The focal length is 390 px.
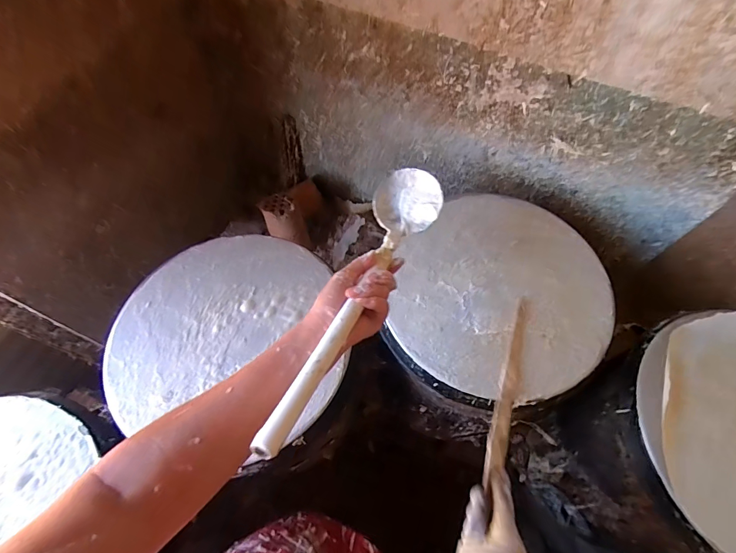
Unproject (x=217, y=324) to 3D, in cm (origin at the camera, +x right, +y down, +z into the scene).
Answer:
(-23.7, 7.5, 60.7)

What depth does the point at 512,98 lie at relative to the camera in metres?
0.702

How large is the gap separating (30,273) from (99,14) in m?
0.534

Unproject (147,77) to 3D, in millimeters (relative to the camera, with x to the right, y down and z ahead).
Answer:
(-501, -453, 877)

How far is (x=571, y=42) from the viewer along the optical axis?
23.21 inches

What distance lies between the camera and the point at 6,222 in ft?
2.435

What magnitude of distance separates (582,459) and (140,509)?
2.357 ft

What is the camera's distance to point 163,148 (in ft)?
3.278

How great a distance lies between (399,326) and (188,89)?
33.41 inches

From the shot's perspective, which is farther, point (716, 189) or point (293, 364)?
point (716, 189)

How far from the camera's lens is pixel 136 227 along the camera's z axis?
100.0 cm

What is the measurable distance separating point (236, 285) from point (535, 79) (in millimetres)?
616

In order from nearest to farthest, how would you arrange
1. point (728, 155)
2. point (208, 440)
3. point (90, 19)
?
point (208, 440)
point (728, 155)
point (90, 19)

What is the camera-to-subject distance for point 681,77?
56.3cm

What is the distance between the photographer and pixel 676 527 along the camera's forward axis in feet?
1.694

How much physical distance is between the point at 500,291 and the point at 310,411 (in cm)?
34.7

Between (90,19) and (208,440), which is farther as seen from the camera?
(90,19)

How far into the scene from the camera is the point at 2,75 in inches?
25.98

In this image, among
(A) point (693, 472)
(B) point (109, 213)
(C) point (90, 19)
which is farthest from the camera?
(B) point (109, 213)

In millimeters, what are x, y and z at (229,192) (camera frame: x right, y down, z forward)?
(-457, -278, 1272)

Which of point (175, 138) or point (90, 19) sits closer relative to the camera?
point (90, 19)

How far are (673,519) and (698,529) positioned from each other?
0.032 metres

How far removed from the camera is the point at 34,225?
788 millimetres
